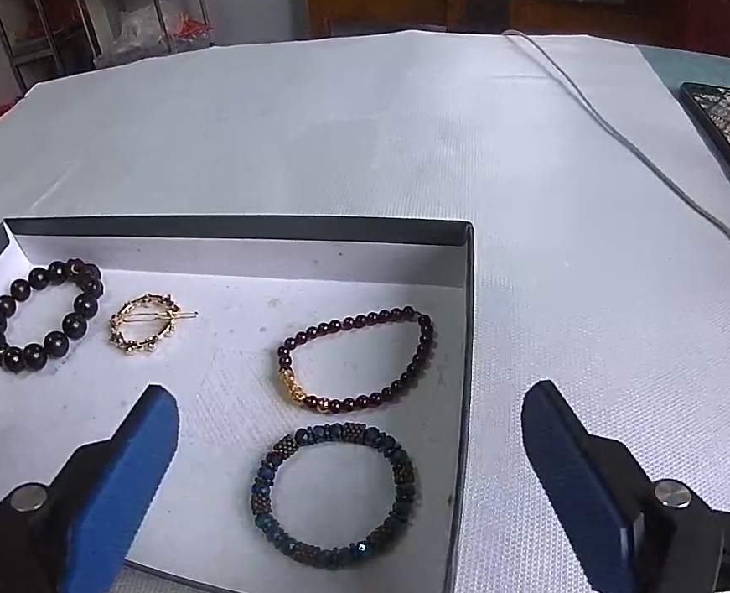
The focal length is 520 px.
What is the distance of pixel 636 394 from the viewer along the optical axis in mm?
201

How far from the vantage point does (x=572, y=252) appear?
10.36 inches

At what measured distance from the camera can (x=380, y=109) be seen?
39.3cm

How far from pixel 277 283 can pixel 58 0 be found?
2.50 meters

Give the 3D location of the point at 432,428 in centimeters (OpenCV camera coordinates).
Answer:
(2.7, 5.3, 20.1)

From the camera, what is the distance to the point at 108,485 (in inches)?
3.00

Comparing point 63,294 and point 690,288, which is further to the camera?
point 63,294

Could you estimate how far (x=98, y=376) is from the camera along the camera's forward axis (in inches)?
9.16

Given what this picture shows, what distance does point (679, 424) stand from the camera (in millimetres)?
187

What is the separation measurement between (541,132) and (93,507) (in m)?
0.36

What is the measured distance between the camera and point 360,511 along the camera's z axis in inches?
7.10

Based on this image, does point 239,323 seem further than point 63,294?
No

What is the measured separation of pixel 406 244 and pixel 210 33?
121.7 centimetres

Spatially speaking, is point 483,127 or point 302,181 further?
point 483,127

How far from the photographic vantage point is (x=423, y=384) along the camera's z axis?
21.6cm

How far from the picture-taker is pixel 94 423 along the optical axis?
21.4 centimetres

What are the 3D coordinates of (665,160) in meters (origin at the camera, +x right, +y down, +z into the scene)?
(0.214, -0.092, 0.312)

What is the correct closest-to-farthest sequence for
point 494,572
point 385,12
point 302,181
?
point 494,572, point 302,181, point 385,12

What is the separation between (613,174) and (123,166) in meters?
0.37

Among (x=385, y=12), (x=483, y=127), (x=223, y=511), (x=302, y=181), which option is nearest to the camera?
(x=223, y=511)

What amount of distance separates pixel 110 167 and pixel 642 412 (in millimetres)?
412

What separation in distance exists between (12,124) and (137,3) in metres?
0.76

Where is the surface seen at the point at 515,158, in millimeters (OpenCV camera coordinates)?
(102, -92, 328)
